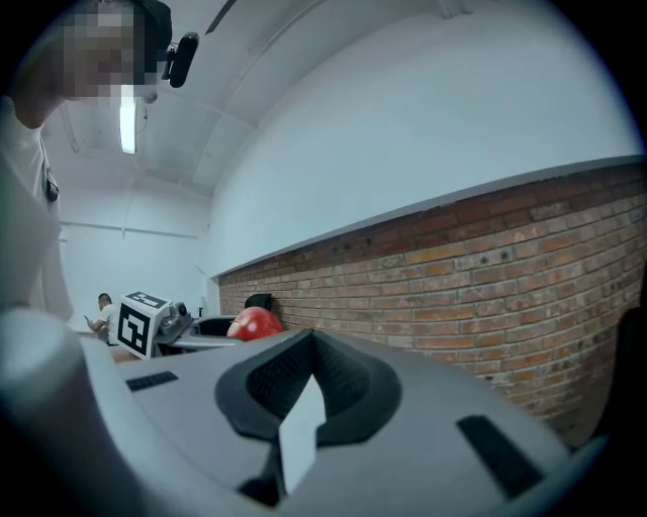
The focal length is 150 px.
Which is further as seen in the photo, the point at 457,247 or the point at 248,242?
the point at 248,242

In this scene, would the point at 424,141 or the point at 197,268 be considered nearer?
the point at 424,141

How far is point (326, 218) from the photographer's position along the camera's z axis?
67.5 cm

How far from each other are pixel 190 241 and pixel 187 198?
31.55 inches

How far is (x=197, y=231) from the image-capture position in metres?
2.135

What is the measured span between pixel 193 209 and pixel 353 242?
2844 mm

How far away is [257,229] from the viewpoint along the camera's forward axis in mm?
1086

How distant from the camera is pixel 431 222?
0.516 m

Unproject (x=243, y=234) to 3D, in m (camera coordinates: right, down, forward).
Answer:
(-0.696, -0.200, 1.253)

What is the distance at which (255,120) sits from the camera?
1.341m

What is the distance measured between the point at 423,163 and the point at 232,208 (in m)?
1.766

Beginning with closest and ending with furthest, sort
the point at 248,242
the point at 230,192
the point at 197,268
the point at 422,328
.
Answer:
the point at 422,328, the point at 248,242, the point at 230,192, the point at 197,268

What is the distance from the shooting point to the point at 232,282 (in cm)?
175.4

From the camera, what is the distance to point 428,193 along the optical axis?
41.3 centimetres

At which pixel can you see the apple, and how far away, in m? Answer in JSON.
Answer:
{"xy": [256, 323], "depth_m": 0.189}

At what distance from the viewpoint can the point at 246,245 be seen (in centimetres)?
119.5

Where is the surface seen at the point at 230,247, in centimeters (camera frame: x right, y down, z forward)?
(-93.9, -9.8, 143.8)

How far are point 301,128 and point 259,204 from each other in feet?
2.057
